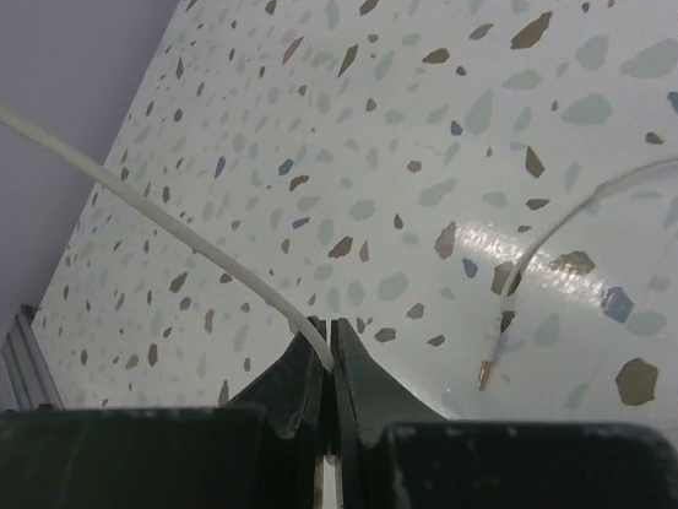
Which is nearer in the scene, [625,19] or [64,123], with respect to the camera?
[625,19]

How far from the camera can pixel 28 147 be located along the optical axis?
0.577 m

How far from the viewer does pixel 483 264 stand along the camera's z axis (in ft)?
0.813

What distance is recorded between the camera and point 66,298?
56.9 cm

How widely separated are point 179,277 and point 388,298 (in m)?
0.223

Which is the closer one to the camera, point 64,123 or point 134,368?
point 134,368

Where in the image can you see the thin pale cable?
(115, 182)

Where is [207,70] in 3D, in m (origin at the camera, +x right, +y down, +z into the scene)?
(-0.134, -0.188, 0.495)

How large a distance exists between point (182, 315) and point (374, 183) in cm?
20.8

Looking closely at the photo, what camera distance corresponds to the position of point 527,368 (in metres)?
0.220

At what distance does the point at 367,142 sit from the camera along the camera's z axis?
0.324 metres

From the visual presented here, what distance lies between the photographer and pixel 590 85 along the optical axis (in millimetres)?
239

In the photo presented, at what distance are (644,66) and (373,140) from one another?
15.3 cm

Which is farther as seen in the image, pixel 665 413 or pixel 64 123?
pixel 64 123

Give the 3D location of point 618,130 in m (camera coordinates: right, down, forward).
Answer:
(0.129, -0.057, 0.224)

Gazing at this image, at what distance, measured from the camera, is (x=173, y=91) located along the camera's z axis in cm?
53.4

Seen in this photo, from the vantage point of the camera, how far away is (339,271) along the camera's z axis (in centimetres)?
30.9

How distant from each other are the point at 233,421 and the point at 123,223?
0.545 metres
